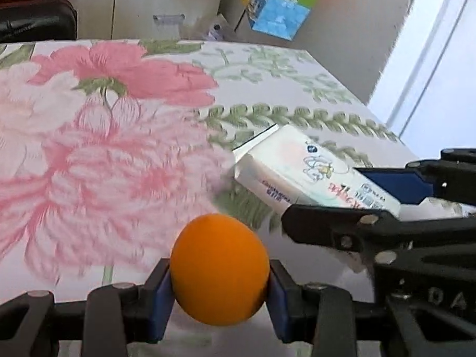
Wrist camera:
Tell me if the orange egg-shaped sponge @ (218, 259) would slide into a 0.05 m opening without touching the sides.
yes
